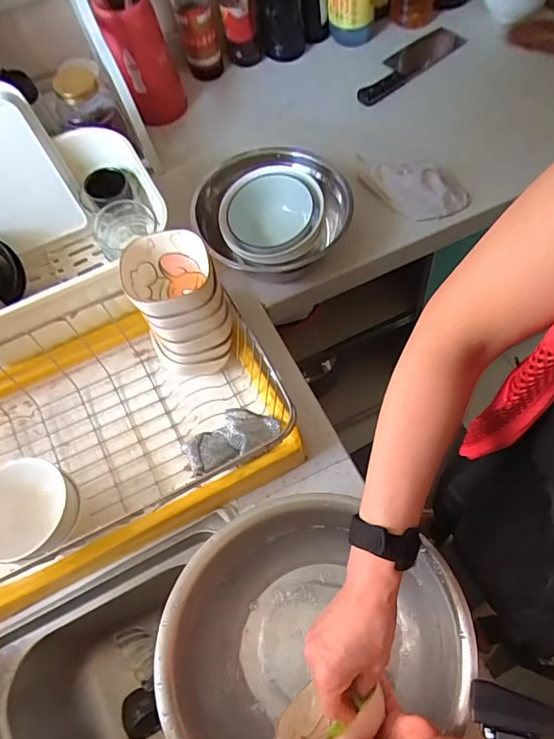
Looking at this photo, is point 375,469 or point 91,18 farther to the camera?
point 91,18

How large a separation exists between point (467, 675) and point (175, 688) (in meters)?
0.279

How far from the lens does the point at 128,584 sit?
557mm

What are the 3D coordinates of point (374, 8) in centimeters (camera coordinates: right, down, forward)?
(20.2, -67.0, 102.9)

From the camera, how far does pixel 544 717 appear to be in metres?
0.266

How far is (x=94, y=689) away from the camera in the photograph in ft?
1.977

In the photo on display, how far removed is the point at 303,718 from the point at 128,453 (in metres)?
0.385

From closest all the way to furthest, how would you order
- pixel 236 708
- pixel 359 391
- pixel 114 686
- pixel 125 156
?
1. pixel 236 708
2. pixel 114 686
3. pixel 125 156
4. pixel 359 391

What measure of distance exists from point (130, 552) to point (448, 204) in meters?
0.698

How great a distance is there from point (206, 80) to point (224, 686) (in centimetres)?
107.7

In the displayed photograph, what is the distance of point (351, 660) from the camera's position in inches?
12.45

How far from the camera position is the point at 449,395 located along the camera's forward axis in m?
0.314

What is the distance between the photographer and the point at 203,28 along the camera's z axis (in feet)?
3.176

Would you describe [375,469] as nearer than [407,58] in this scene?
Yes

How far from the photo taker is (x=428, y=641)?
16.39 inches

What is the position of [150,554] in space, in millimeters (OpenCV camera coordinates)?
(-156, 235, 559)

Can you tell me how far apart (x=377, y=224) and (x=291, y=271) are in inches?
6.58

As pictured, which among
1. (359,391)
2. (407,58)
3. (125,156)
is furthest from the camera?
(359,391)

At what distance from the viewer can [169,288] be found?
1.864ft

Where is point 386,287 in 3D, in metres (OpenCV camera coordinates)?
(0.243, -0.164, 1.023)

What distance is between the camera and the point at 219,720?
402mm

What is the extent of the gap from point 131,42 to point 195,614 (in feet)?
2.886

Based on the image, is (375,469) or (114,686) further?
(114,686)
